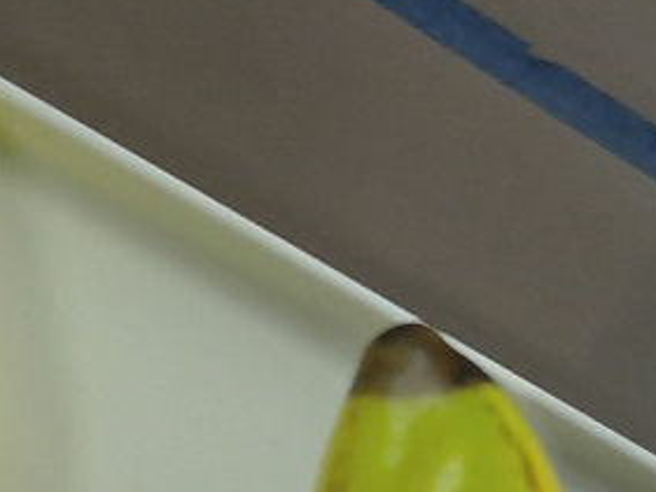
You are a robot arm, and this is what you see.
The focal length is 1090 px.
- depth to the spot at (x=538, y=287): 20.9 cm
- the spot at (x=596, y=311) depth: 21.1 cm
- the spot at (x=647, y=43) distance from lens: 21.7 cm
- distance camera to the spot at (x=155, y=334): 19.4 cm
